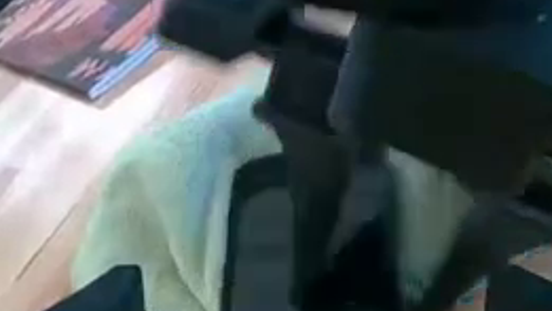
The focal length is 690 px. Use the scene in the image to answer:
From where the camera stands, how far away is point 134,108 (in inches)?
17.97

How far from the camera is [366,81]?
160 millimetres

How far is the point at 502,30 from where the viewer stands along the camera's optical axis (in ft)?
0.501

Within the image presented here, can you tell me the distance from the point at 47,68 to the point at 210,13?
0.355 metres

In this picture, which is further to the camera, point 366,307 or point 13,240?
point 13,240

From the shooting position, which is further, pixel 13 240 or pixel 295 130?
pixel 13 240

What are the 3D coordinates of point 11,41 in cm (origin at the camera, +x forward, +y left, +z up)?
(60.0, 23.3, 10.0)

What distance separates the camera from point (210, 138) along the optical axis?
0.984 ft

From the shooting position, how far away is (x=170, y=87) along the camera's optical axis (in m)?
0.464

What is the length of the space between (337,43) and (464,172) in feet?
0.217

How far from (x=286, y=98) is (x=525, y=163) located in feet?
0.269

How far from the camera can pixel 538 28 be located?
0.155 m

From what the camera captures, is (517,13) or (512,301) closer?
(512,301)

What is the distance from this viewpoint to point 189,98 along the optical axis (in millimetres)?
446

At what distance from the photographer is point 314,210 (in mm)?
233

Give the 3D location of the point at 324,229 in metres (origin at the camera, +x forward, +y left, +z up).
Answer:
(0.237, -0.017, -0.026)

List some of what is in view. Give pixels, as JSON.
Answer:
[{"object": "cloth", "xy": [159, 199]}]

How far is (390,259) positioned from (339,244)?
2.0cm
